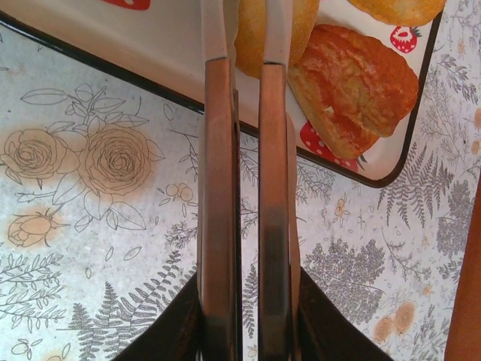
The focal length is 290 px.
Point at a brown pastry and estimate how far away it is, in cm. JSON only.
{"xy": [355, 88], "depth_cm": 21.6}
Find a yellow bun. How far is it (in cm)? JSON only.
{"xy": [251, 35], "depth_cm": 16.9}
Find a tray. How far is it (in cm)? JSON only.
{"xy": [144, 41], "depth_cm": 17.0}
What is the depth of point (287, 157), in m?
0.082
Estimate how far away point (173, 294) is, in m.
0.197
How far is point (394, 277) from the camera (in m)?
0.329
